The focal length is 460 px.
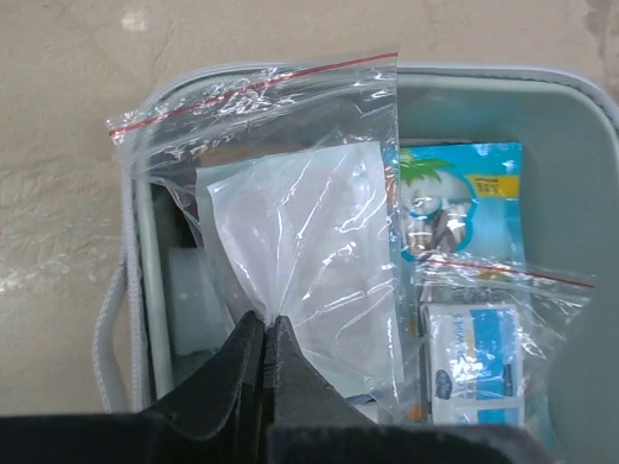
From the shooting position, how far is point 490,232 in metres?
0.255

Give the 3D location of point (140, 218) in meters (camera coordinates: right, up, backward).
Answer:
(-0.055, 0.004, -0.149)

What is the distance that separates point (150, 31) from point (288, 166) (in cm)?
14.3

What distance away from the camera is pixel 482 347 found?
9.13 inches

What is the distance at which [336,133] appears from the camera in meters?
0.157

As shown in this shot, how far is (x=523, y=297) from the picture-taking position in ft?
0.793

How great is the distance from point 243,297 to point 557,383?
0.206m

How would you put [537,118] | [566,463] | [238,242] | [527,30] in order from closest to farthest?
[238,242]
[537,118]
[566,463]
[527,30]

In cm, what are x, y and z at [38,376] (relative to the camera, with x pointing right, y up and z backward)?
(-12.0, -6.4, -19.7)

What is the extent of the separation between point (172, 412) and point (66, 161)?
0.180 metres

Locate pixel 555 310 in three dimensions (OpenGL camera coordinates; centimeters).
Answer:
(12.7, -4.0, -24.1)

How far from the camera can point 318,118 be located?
15.6 cm

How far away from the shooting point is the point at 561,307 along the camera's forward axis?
9.42 inches

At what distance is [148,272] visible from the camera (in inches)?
5.81

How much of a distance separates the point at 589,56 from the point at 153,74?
30.2 cm

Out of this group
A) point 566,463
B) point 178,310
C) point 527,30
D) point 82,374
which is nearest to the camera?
point 178,310

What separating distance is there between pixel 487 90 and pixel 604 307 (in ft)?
0.401

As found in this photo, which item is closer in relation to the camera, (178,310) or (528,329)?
(178,310)

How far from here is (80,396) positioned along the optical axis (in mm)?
201

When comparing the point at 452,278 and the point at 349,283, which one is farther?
the point at 452,278

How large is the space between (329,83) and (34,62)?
0.505 ft

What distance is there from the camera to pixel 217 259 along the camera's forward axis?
0.144m

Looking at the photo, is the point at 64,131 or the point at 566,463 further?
the point at 566,463
